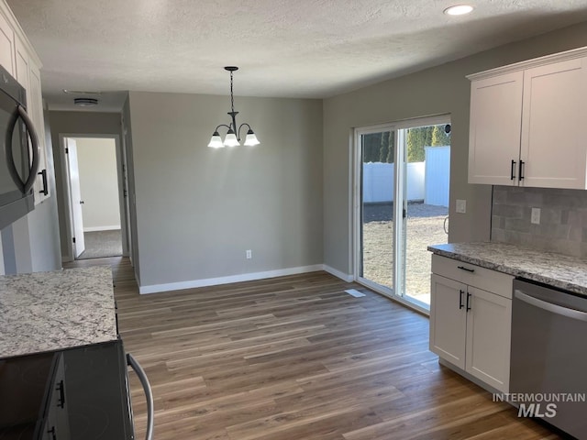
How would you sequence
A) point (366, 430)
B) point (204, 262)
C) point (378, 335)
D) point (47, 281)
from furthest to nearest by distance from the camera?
point (204, 262) > point (378, 335) > point (366, 430) > point (47, 281)

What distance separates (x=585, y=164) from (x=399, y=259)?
2.50 metres

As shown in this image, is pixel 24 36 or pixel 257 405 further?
pixel 257 405

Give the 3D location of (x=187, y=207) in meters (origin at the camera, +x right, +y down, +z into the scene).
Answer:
(-1.34, -0.16, 5.36)

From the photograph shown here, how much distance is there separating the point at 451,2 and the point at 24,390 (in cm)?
261

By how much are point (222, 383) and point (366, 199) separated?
3.07 metres

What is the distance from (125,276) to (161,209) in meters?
1.56

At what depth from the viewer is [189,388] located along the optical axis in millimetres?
3018

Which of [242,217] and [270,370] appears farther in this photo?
[242,217]

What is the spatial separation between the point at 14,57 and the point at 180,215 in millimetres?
3464

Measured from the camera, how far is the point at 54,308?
67.6 inches

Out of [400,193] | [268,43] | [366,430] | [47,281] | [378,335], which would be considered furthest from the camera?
[400,193]

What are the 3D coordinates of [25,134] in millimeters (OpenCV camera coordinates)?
(-977, -312, 1538)

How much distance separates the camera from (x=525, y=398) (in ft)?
8.32

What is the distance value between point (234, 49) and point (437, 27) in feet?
4.82

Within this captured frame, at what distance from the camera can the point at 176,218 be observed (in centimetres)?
532

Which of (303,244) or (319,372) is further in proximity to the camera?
(303,244)

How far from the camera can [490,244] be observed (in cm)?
325

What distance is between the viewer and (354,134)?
5383mm

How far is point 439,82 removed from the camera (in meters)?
3.88

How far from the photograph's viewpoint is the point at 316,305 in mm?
4711

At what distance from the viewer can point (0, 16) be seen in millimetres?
1730

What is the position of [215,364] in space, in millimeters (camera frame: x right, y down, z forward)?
(-628, 1157, 3383)
